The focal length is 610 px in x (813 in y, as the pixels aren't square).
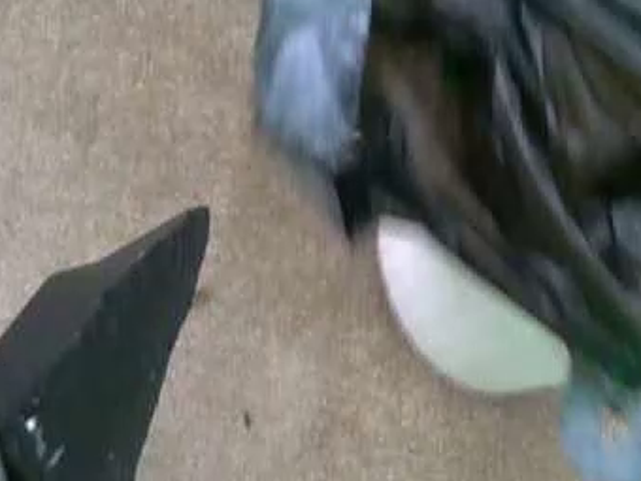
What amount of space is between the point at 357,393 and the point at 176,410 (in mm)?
132

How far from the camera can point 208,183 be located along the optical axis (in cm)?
52.6

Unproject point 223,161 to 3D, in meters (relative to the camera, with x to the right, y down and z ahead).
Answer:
(-0.081, -0.051, 0.539)

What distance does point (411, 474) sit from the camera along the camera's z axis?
45.0 cm

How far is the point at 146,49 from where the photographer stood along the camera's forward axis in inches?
22.30

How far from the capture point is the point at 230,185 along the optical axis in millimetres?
531

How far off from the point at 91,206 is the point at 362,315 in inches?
8.60

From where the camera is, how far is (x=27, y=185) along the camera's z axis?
473 millimetres

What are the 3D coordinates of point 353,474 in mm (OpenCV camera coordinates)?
(25, 125, 437)

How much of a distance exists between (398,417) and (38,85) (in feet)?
1.150

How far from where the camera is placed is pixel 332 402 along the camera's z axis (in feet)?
1.502

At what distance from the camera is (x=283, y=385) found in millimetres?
453

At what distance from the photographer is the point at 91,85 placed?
0.533 metres

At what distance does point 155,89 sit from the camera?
0.550 metres

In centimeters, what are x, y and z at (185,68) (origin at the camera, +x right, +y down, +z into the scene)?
(-12.0, -11.7, 57.0)
